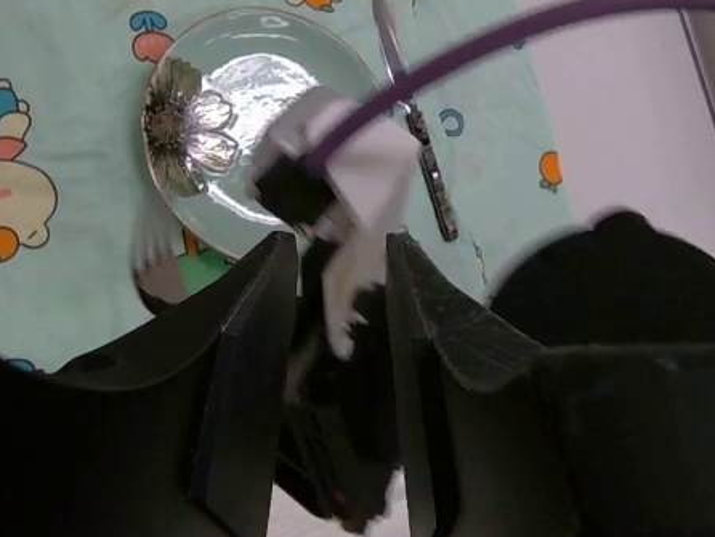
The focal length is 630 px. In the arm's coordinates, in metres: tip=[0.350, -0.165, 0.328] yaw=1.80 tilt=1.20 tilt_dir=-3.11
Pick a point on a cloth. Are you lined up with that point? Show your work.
Cloth: pixel (7, 39)
Spot straight below the gripper: (144, 309)
Gap right in the picture ≈ -0.102 m
Gap up in the picture ≈ 0.175 m
Picture right, in the arm's axes = (cos(yaw), sin(yaw)) = (cos(1.80), sin(1.80)) = (-0.227, 0.974)
Picture up, in the arm's axes = (-sin(yaw), cos(yaw)) = (-0.974, -0.227)
Move = gap right * picture right + gap up * picture up = -0.102 * (-0.227, 0.974) + 0.175 * (-0.974, -0.227) = (-0.147, -0.139) m
New position = tip + move = (0.350, -0.165) + (-0.147, -0.139) = (0.203, -0.304) m
Distance to move = sqrt((-0.147)^2 + (-0.139)^2) = 0.202 m
Lined up (within 0.02 m)? 0.202 >= 0.02, so no
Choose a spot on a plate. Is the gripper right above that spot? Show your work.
Plate: pixel (231, 74)
Spot straight below the gripper: (144, 309)
Gap right in the picture ≈ 0.049 m
Gap up in the picture ≈ 0.176 m
Picture right, in the arm's axes = (cos(yaw), sin(yaw)) = (cos(1.80), sin(1.80)) = (-0.227, 0.974)
Picture up, in the arm's axes = (-sin(yaw), cos(yaw)) = (-0.974, -0.227)
Move = gap right * picture right + gap up * picture up = 0.049 * (-0.227, 0.974) + 0.176 * (-0.974, -0.227) = (-0.183, 0.008) m
New position = tip + move = (0.350, -0.165) + (-0.183, 0.008) = (0.167, -0.157) m
Distance to move = sqrt((-0.183)^2 + 0.008^2) = 0.183 m
Lined up (within 0.02 m)? 0.183 >= 0.02, so no
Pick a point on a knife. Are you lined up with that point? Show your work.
Knife: pixel (383, 21)
Spot straight below the gripper: (144, 309)
Gap right in the picture ≈ 0.183 m
Gap up in the picture ≈ 0.253 m
Picture right, in the arm's axes = (cos(yaw), sin(yaw)) = (cos(1.80), sin(1.80)) = (-0.227, 0.974)
Picture up, in the arm's axes = (-sin(yaw), cos(yaw)) = (-0.974, -0.227)
Move = gap right * picture right + gap up * picture up = 0.183 * (-0.227, 0.974) + 0.253 * (-0.974, -0.227) = (-0.288, 0.121) m
New position = tip + move = (0.350, -0.165) + (-0.288, 0.121) = (0.062, -0.044) m
Distance to move = sqrt((-0.288)^2 + 0.121^2) = 0.312 m
Lined up (within 0.02 m)? 0.312 >= 0.02, so no
